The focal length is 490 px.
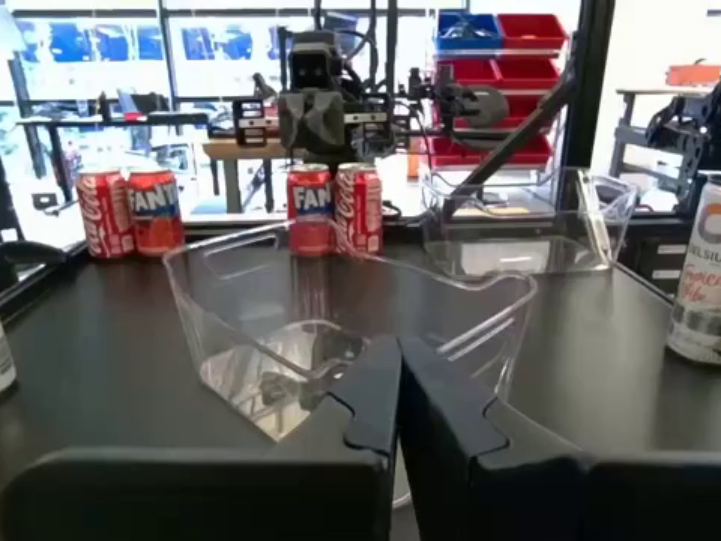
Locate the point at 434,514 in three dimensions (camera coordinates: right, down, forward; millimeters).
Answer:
(11, 38, 75)

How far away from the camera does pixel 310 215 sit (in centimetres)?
67.0

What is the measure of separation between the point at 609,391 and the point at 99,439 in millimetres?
393

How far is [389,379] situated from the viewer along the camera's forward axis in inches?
3.19

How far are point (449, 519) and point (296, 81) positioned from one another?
57.6 cm

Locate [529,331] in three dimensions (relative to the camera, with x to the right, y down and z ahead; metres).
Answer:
(0.169, 0.061, 0.489)

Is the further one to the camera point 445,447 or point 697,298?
point 697,298

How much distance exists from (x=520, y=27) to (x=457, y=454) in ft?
13.085

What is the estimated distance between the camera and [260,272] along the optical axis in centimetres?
51.1

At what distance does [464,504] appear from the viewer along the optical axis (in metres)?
0.061

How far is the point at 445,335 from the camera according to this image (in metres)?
0.475

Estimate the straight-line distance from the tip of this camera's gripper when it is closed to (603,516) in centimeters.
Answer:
7.4

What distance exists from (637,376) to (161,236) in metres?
0.610

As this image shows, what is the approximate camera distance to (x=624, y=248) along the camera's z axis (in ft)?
2.519

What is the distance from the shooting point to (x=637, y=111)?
3.472 m

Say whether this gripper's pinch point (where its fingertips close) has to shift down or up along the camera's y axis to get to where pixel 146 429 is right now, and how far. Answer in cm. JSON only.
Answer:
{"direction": "down", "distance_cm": 9.7}

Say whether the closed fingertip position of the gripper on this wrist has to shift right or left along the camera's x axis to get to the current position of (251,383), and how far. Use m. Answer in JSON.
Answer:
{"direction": "left", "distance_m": 0.092}

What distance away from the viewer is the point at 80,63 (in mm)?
3985

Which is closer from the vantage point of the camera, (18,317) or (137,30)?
(18,317)

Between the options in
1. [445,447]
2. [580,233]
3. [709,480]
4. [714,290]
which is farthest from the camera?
[580,233]

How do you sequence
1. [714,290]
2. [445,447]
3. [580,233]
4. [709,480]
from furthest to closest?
[580,233] → [714,290] → [445,447] → [709,480]

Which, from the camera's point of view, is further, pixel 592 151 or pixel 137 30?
pixel 137 30

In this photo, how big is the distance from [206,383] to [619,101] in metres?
3.948

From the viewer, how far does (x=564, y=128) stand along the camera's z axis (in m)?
0.736

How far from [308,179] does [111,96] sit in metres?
4.094

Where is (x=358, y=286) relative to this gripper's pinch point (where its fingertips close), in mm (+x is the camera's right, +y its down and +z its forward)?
(-11, -1, 485)

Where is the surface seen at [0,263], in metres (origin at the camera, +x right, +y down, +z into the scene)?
(-0.478, -0.009, 0.632)
